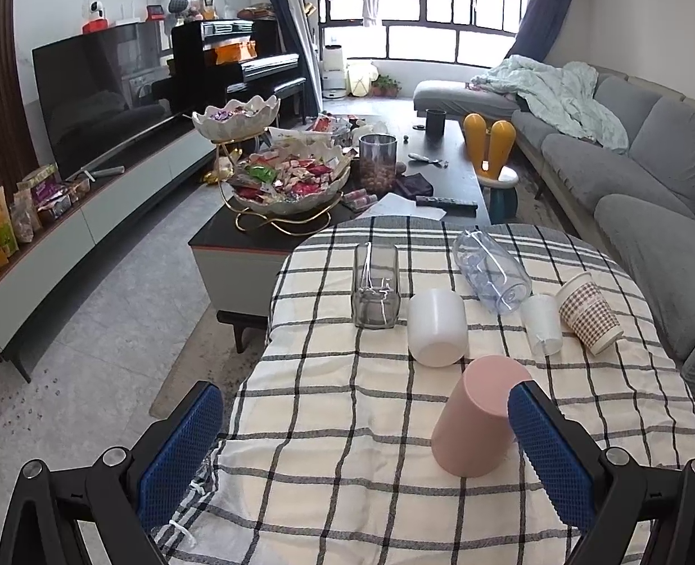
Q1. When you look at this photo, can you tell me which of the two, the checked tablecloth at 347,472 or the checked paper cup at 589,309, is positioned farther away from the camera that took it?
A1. checked paper cup

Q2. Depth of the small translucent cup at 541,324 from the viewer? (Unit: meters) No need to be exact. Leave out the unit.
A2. 0.36

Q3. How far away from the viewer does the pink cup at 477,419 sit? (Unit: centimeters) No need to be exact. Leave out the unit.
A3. 22

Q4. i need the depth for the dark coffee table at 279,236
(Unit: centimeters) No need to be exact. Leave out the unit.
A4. 75

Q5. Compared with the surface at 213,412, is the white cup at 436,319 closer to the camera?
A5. Nope.

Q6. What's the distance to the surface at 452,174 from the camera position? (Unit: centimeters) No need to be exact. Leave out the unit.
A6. 100

